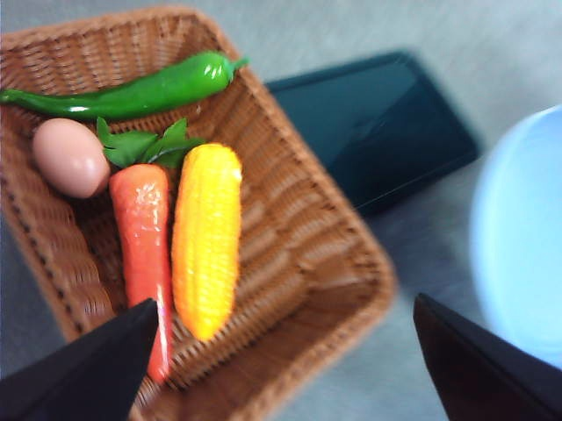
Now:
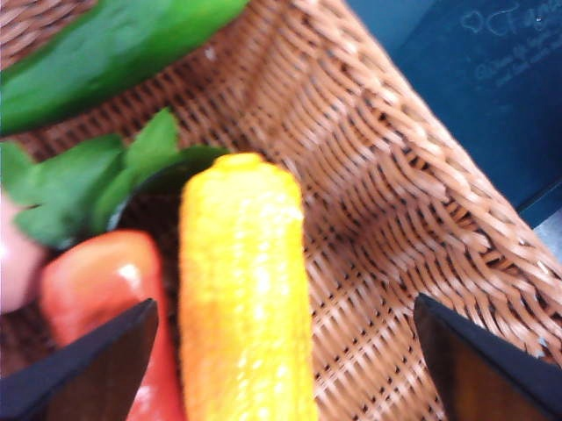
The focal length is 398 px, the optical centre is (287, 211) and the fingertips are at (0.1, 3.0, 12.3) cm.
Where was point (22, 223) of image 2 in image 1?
[105, 153]
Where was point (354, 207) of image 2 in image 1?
[264, 188]
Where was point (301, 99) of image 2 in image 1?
[244, 134]
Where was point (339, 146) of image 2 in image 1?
[259, 156]
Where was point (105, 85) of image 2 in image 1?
[151, 107]
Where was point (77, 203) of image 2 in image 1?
[133, 152]
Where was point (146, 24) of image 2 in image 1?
[181, 83]
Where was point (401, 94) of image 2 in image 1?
[289, 132]
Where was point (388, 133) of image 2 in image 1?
[282, 148]
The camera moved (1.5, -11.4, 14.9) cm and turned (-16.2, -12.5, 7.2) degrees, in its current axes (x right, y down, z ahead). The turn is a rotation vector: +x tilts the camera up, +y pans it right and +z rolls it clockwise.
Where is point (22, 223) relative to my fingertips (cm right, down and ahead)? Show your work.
Match in image 1: (105, 153)
Lens distortion: small
Corrected for the turn = (105, 153) rotated by (16.2, 12.5, -7.2) degrees = (180, 58)
Shift in y = 58 - 223 = -165 px
Pixels from centre = 58 - 211 = -153 px
Depth = (focal length * move down - pixels from centre * move ahead) / shift = (398 * (-11.4) - (-153) * 14.9) / (-165) = (-4537.2 - (-2279.7)) / (-165) = -2257.5 / (-165) = 13.7 cm
Right of the camera = (x - centre x) * depth / focal length = (22 - 287) * 13.7 / 398 = -9.1 cm
Down from the camera = (y - centre y) * depth / focal length = (223 - 211) * 13.7 / 398 = 0.4 cm
From the fingertips = (right, down, depth) - fingertips = (-9.1, 0.4, 13.7) - (0.1, 3.0, 12.3) = (-9.2, -2.6, 1.4) cm
Between the fingers? no
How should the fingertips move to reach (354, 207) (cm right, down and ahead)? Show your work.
Match in image 1: (264, 188)
Lens distortion: small
Corrected for the turn = (264, 188) rotated by (16.2, 12.5, -7.2) degrees = (343, 67)
Shift in y = 67 - 207 = -140 px
Pixels from centre = 67 - 211 = -144 px
Depth = (focal length * move down - pixels from centre * move ahead) / shift = (398 * (-11.4) - (-144) * 14.9) / (-140) = (-4537.2 - (-2145.6)) / (-140) = -2391.6 / (-140) = 17.1 cm
Right of the camera = (x - centre x) * depth / focal length = (354 - 287) * 17.1 / 398 = 2.9 cm
Down from the camera = (y - centre y) * depth / focal length = (207 - 211) * 17.1 / 398 = -0.2 cm
From the fingertips = (right, down, depth) - fingertips = (2.9, -0.2, 17.1) - (0.1, 3.0, 12.3) = (2.8, -3.2, 4.8) cm
Between the fingers? no
